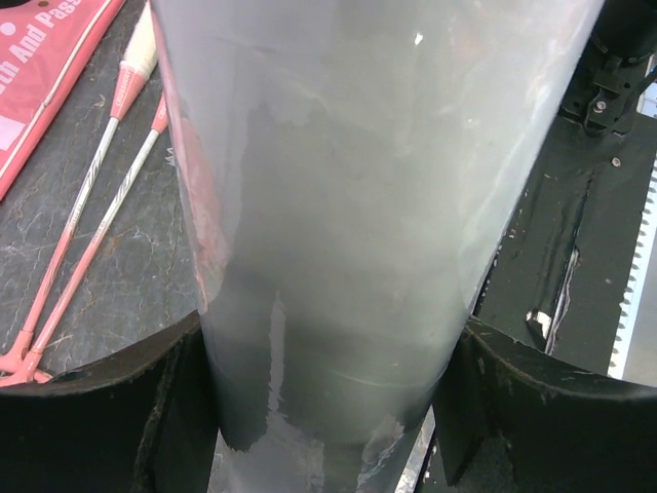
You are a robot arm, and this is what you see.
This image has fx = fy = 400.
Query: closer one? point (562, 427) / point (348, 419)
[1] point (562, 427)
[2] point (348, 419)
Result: [1] point (562, 427)
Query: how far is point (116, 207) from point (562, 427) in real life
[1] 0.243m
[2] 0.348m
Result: [2] 0.348m
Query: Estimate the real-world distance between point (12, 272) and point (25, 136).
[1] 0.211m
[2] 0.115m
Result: [2] 0.115m
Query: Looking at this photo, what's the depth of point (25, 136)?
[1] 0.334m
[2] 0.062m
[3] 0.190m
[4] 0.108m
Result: [1] 0.334m
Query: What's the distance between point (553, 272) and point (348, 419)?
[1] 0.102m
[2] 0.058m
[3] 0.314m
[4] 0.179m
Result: [3] 0.314m
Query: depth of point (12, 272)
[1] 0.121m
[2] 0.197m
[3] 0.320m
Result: [3] 0.320m
